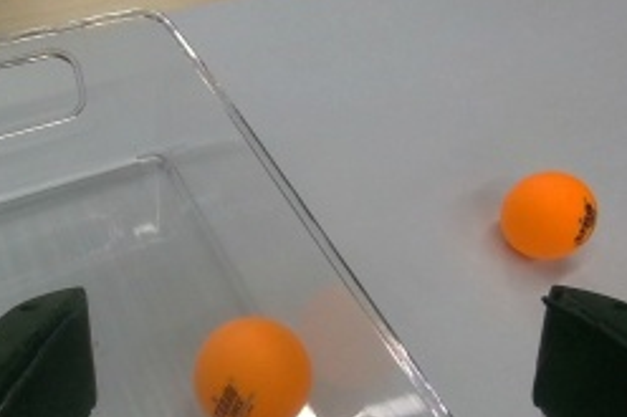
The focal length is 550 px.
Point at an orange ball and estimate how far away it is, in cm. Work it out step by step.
Pixel: (254, 372)
Edge pixels: (195, 376), (309, 376)
Apparent size = 309 - 195 = 114 px
Actual size ≈ 3.8 cm
Distance = focal length * actual size / apparent size = 550 * 3.8 / 114 = 18.3 cm
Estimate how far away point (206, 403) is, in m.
0.18
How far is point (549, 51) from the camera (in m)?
0.36
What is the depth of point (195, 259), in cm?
24.5
